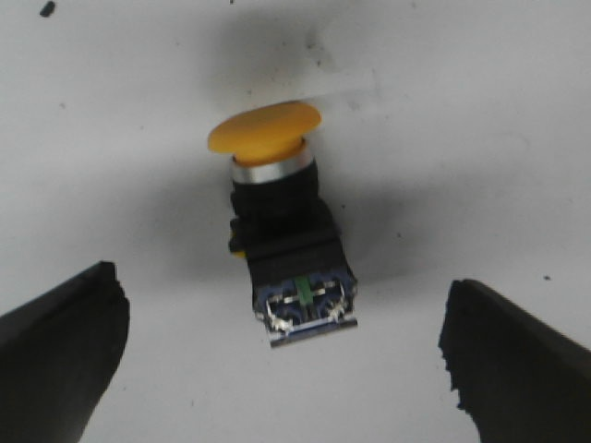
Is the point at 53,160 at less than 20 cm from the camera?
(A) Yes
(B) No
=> A
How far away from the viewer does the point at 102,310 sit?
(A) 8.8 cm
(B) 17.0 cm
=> A
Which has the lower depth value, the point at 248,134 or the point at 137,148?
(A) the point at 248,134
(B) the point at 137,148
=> A
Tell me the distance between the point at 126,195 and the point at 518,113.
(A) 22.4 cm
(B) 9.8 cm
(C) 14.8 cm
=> C
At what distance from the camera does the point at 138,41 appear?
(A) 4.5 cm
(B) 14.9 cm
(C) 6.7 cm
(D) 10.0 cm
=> B
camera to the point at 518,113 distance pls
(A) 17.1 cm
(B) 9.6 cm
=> A
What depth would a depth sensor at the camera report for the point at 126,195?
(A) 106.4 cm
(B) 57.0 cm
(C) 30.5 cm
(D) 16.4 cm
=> D
